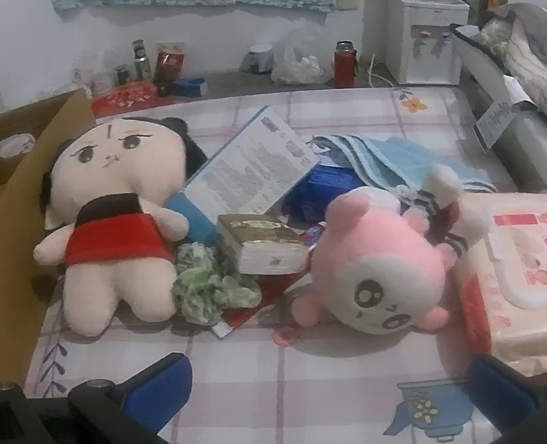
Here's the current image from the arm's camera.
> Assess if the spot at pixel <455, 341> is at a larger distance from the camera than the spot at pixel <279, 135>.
No
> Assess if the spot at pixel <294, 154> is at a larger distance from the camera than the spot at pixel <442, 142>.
No
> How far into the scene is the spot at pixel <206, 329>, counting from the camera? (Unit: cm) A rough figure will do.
35
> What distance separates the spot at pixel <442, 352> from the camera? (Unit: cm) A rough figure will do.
31
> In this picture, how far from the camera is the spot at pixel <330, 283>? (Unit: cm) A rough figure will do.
31
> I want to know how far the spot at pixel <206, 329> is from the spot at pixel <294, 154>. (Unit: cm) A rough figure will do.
18
